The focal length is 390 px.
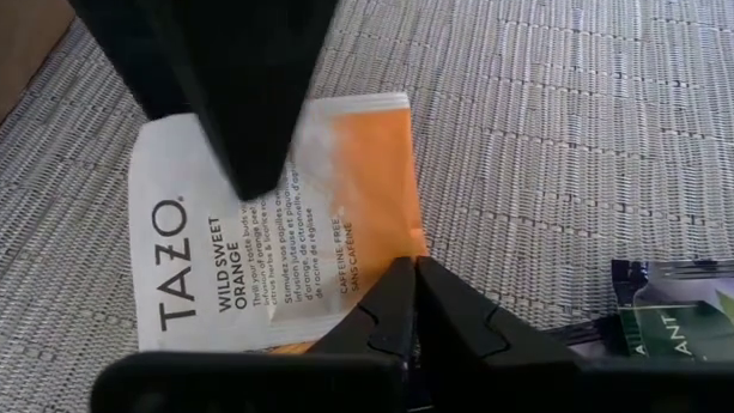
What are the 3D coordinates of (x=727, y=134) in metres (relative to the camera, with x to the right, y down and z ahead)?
(0.170, -0.034, 0.182)

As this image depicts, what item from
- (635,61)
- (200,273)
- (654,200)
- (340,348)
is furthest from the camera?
(635,61)

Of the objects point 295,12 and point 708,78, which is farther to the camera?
point 708,78

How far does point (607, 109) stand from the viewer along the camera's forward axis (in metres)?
0.189

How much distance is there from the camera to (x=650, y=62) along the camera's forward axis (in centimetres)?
20.0

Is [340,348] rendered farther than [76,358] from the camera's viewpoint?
No

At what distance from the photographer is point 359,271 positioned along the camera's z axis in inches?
3.79

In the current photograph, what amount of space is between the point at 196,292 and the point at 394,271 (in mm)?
48

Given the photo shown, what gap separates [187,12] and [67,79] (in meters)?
0.184

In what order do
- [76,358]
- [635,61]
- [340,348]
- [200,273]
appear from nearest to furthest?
[340,348], [200,273], [76,358], [635,61]

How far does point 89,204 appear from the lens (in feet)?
0.559

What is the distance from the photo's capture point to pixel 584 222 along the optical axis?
167 millimetres

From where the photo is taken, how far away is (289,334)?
95mm

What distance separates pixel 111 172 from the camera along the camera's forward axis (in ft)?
0.578

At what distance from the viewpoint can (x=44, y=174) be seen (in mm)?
176

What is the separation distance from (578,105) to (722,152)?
66 millimetres

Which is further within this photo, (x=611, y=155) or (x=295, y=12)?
(x=611, y=155)

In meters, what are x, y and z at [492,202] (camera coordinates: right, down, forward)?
(0.055, -0.002, 0.171)

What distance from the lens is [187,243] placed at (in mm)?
93

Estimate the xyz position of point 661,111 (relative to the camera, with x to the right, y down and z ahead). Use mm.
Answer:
(144, -46, 188)

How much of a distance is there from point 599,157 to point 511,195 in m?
0.048

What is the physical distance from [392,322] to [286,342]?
38 millimetres
